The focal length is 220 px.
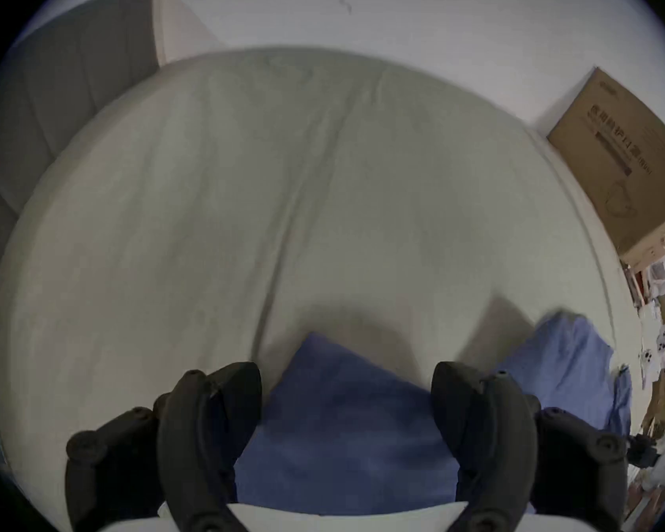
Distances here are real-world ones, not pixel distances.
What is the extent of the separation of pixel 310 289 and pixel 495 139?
0.426 m

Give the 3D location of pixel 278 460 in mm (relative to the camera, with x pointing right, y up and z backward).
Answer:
(-28, -92, -79)

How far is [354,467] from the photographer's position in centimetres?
8.0

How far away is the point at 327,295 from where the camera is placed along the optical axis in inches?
4.76

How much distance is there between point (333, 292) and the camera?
0.122 m

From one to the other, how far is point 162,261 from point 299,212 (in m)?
0.095

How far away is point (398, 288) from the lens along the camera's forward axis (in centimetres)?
12.8

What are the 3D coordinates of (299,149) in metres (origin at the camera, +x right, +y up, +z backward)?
(-0.030, 0.100, -0.177)

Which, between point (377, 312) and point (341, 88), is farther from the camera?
point (341, 88)

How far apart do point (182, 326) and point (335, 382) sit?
0.085 metres

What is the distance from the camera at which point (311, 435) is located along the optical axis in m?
0.087

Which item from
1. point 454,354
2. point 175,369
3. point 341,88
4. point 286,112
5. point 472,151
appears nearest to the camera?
point 175,369

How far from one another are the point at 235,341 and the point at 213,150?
164mm

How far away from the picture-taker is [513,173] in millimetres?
241

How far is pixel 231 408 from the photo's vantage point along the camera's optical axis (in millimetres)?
71

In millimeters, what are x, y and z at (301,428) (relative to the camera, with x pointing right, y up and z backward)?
(-16, -77, -89)

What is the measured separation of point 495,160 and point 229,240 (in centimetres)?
34.7

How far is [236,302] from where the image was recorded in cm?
11.2

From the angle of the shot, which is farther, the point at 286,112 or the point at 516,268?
the point at 286,112

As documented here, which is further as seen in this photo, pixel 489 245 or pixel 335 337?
pixel 489 245

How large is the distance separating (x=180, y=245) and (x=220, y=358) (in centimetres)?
7.5

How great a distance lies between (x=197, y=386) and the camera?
6.3 cm

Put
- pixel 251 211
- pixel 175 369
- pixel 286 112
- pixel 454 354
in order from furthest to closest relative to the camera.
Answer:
pixel 286 112 > pixel 251 211 > pixel 454 354 > pixel 175 369
